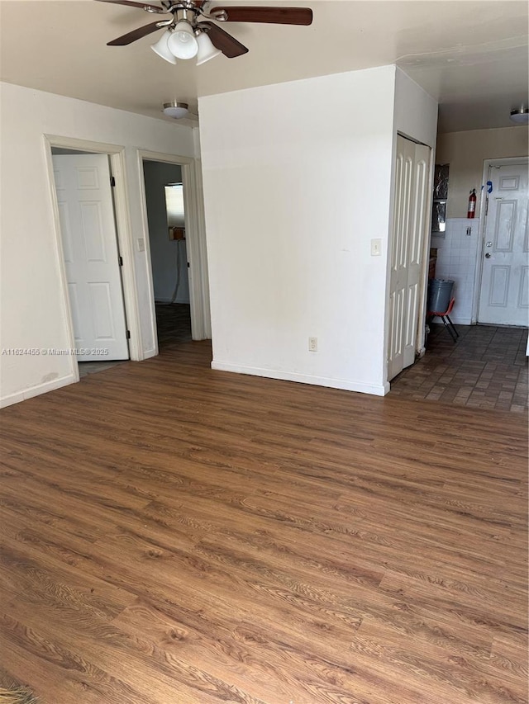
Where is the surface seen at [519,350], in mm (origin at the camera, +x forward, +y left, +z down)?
(5199, -2731, -18)

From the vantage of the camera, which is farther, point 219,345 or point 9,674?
point 219,345

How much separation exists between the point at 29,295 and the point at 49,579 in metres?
2.71

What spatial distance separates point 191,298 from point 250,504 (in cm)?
385

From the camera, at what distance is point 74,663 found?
64.4 inches

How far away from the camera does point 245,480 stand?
275 cm

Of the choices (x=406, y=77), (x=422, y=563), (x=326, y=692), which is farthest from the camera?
(x=406, y=77)

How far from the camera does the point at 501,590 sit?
6.24 ft

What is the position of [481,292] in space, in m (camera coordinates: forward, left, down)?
(6.42, -2.87, -0.79)

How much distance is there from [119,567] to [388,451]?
1.73 m

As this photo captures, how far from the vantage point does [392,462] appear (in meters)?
2.91

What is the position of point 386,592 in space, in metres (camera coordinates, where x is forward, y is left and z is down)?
(1.91, -0.48, 0.95)

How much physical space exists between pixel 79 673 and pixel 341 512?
1.32 m

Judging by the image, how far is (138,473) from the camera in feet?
9.40

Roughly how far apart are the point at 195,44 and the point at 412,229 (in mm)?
2591

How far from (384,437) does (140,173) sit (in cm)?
365

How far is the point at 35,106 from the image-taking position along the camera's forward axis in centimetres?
391

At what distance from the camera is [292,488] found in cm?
267

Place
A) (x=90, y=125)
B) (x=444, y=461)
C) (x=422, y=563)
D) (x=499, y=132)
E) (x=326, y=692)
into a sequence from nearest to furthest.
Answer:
1. (x=326, y=692)
2. (x=422, y=563)
3. (x=444, y=461)
4. (x=90, y=125)
5. (x=499, y=132)

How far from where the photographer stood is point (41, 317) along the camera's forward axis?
4.18 meters

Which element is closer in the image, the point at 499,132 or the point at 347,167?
the point at 347,167

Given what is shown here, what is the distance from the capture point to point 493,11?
101 inches
